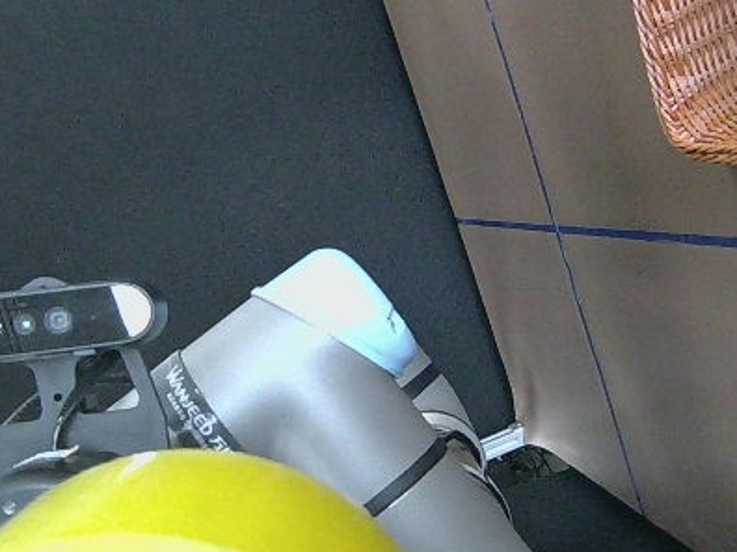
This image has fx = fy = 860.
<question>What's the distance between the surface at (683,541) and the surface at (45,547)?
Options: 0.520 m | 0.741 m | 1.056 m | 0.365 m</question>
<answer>1.056 m</answer>
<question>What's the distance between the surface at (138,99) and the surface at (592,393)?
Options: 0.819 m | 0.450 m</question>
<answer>0.819 m</answer>
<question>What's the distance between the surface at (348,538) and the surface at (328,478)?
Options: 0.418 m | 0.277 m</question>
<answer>0.277 m</answer>
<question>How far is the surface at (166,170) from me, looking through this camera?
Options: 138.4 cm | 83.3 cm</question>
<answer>138.4 cm</answer>
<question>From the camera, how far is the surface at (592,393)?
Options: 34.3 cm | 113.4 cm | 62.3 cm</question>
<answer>113.4 cm</answer>
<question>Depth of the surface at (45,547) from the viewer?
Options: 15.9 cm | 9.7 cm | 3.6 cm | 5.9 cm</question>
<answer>9.7 cm</answer>
